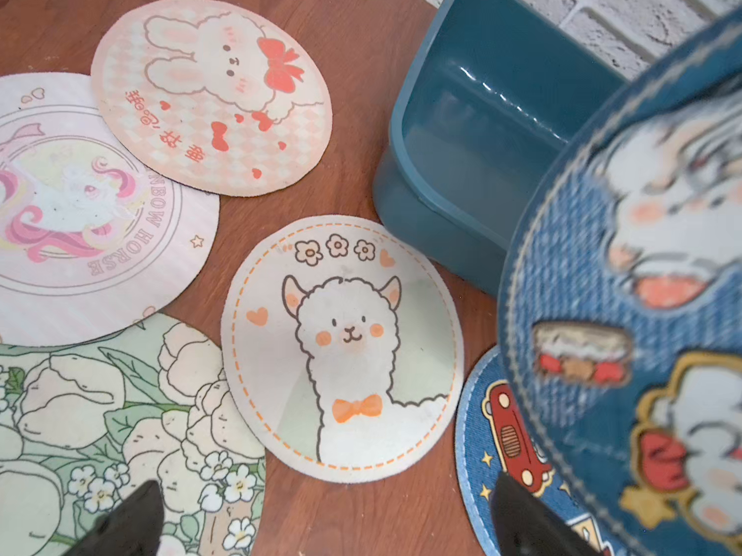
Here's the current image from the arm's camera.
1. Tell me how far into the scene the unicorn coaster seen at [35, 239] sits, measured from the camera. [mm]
Roughly 194 mm
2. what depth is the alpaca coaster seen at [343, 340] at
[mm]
Roughly 231 mm
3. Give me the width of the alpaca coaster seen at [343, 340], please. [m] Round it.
Roughly 0.17 m
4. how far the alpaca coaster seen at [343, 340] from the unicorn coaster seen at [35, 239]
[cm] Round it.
Roughly 19 cm
